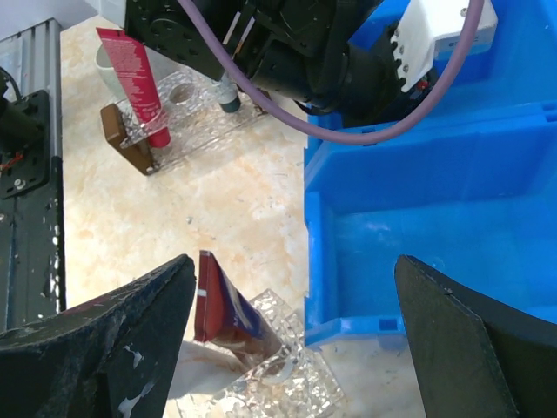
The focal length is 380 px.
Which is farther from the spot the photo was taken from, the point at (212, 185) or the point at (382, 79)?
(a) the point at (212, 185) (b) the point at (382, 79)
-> a
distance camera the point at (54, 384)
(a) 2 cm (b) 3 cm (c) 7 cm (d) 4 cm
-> c
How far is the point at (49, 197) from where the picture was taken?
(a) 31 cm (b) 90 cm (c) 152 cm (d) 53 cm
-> d
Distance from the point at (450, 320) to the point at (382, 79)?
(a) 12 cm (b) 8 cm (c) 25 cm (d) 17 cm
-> c
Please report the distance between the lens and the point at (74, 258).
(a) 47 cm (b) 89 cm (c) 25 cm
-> a
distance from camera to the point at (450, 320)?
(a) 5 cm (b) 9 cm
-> b
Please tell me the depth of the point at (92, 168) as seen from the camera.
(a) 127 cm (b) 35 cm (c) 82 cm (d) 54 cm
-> d
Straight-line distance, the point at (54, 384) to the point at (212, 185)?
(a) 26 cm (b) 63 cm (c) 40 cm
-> c
